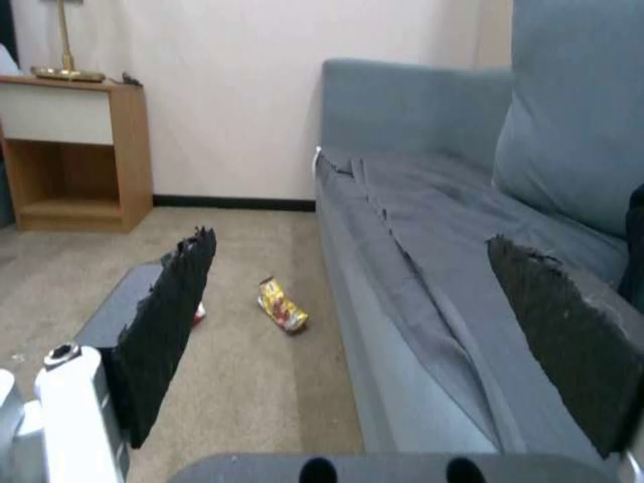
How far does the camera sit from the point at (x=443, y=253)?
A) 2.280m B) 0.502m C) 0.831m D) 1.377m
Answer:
B
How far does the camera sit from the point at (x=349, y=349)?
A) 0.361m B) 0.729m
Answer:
B
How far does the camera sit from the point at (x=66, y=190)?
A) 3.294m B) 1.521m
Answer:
B
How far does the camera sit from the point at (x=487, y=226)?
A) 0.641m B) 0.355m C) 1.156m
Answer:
A
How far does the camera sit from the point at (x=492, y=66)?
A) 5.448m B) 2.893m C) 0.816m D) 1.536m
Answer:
D
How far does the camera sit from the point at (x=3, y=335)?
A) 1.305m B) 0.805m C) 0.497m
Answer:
B
